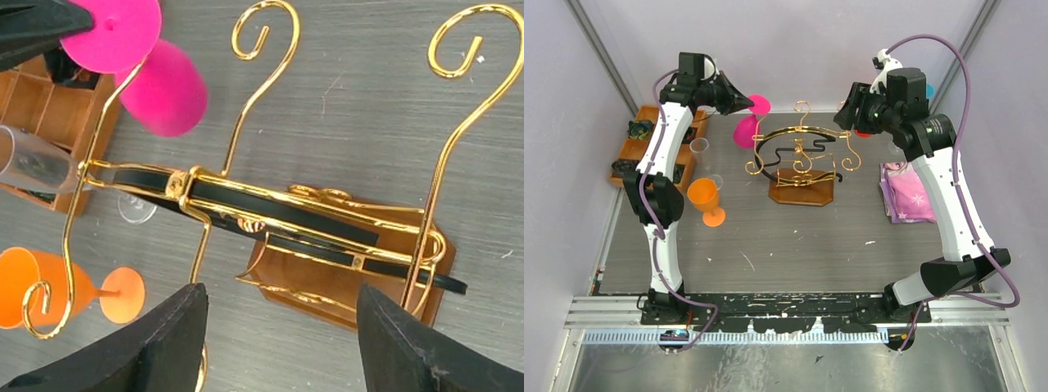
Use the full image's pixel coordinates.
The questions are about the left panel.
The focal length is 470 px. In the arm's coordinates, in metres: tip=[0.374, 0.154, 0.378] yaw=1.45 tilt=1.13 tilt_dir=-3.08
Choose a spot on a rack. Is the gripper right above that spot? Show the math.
Rack: at (306, 215)
Where the gripper would land: (412, 329)
Gap right in the picture ≈ -0.019 m
Gap up in the picture ≈ 0.049 m
Picture right, in the arm's axes = (cos(yaw), sin(yaw)) = (cos(1.45), sin(1.45)) = (0.121, 0.993)
Picture up, in the arm's axes = (-sin(yaw), cos(yaw)) = (-0.993, 0.121)
Move = gap right * picture right + gap up * picture up = -0.019 * (0.121, 0.993) + 0.049 * (-0.993, 0.121) = (-0.051, -0.013) m
Goal = tip + move = (0.374, 0.154) + (-0.051, -0.013) = (0.323, 0.141) m
Length of the move = sqrt((-0.051)^2 + (-0.013)^2) = 0.053 m
Lined up (within 0.02 m)? 0.053 >= 0.02, so no
